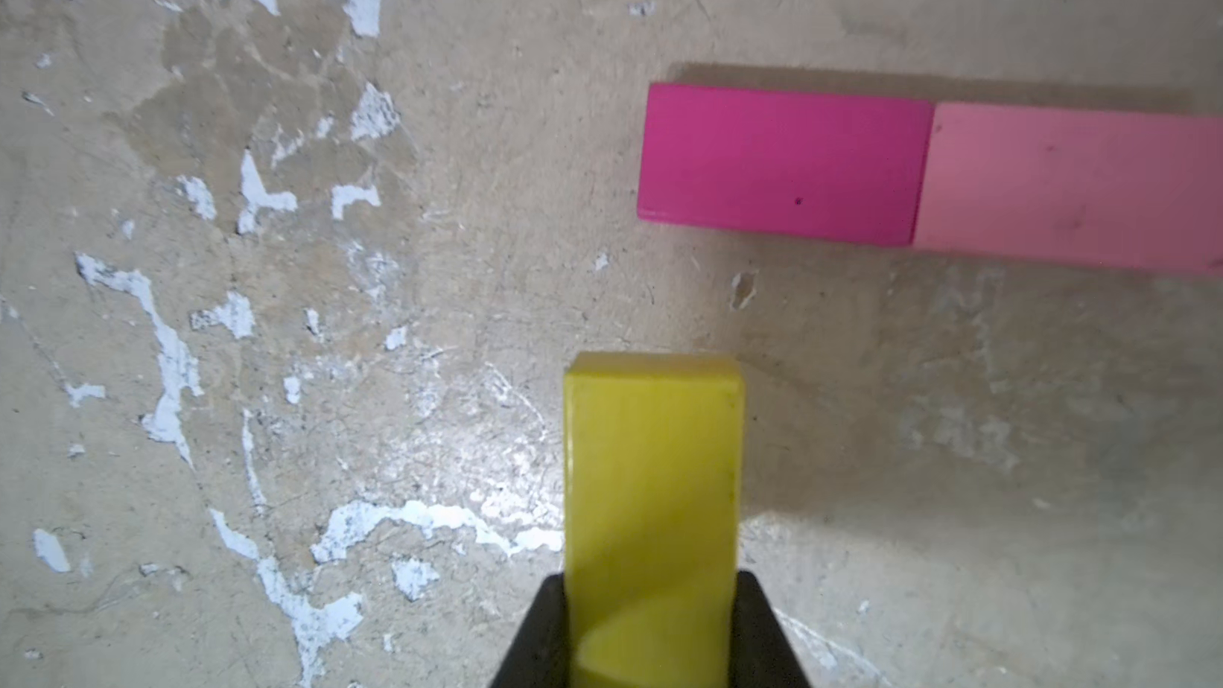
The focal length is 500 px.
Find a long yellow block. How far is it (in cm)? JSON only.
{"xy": [652, 409], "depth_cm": 8.0}
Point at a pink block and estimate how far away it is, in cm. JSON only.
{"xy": [1044, 183], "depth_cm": 10.2}
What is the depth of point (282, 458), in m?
0.16
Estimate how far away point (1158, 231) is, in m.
0.10
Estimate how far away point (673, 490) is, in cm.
8.1
